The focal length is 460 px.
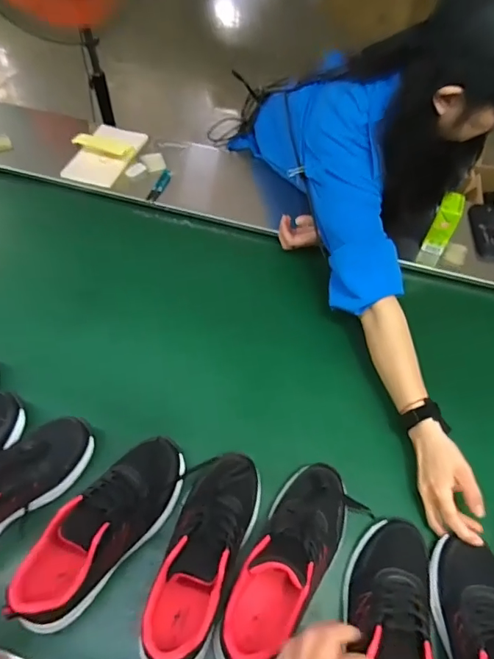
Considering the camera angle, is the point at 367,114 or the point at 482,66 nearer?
the point at 482,66

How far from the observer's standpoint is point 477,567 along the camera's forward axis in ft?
1.863

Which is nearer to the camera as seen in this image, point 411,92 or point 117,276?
point 411,92

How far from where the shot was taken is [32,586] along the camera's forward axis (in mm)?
541

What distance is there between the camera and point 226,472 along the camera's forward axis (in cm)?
62.3

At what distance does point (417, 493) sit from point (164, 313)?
0.561 metres

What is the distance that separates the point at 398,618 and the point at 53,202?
933 millimetres

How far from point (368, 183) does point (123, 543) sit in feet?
2.067

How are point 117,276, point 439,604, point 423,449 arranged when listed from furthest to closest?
point 117,276
point 423,449
point 439,604

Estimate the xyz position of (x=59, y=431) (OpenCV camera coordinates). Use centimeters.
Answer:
(-26.9, 14.6, 65.7)

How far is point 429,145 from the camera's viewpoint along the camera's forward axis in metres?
0.791

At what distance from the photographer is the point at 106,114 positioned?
5.783 ft

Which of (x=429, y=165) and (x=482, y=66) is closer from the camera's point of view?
(x=482, y=66)

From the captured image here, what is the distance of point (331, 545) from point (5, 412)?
49.1 centimetres

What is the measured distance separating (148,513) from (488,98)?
2.413ft

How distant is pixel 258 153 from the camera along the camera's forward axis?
107.1 centimetres

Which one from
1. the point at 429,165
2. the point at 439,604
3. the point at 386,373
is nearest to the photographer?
the point at 439,604

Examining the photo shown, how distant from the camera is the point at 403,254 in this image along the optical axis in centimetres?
96.5

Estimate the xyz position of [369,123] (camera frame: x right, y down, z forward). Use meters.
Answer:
(0.198, -0.332, 0.741)

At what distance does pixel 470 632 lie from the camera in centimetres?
51.6

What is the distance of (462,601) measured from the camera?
538mm

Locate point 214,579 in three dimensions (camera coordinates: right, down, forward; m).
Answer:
(-0.037, 0.280, 0.513)

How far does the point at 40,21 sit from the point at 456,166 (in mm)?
1284
